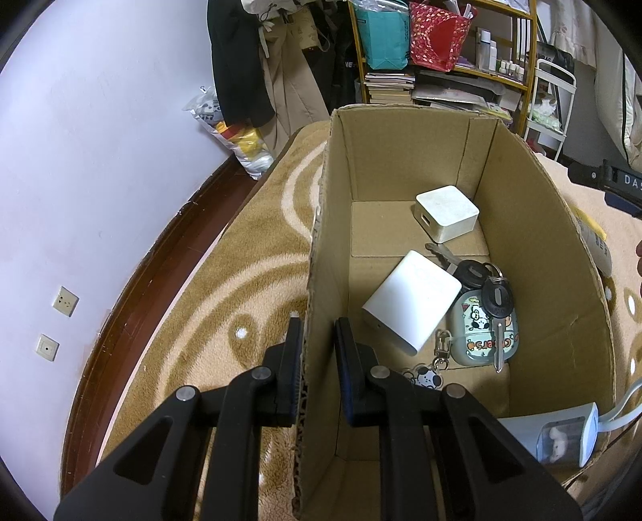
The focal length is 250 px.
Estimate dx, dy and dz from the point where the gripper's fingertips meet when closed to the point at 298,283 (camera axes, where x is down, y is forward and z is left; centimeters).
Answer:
(-1.5, 10.1, 1.7)

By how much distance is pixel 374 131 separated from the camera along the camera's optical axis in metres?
0.179

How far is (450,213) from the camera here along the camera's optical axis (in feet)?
0.626

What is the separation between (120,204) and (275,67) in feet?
2.430

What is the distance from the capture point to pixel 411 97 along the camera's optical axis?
75.7 centimetres

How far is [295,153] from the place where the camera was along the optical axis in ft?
1.250

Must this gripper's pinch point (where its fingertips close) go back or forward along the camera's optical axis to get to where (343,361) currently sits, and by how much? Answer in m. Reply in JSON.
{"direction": "back", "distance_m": 0.045}

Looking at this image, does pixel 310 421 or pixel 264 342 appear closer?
pixel 310 421

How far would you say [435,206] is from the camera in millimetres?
199

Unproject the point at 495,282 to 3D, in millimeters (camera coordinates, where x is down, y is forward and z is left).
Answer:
(15, 149, -132)

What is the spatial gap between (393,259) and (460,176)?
0.356 feet

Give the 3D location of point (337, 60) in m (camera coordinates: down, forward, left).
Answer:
(-0.844, 0.783, -0.084)

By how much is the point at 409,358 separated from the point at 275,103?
96.3 centimetres

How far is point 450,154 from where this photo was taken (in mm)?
184

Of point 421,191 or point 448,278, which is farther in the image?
point 421,191

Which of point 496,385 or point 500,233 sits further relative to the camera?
point 500,233

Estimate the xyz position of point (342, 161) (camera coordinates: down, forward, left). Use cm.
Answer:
(-7.8, 18.2, -2.0)

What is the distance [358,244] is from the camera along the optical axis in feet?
0.731

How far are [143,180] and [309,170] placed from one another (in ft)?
2.499

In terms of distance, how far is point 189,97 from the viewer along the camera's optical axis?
2.400 feet

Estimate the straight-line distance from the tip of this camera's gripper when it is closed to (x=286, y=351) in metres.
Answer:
0.046

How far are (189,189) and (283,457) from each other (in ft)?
3.495

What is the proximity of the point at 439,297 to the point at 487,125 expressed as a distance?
15.1 centimetres

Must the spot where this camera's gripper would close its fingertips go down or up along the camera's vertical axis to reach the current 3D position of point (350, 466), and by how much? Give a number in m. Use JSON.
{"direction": "down", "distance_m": 0.106}

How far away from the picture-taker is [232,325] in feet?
0.720

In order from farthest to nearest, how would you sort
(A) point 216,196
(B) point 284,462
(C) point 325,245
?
(A) point 216,196 > (B) point 284,462 > (C) point 325,245

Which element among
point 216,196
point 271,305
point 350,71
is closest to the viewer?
point 271,305
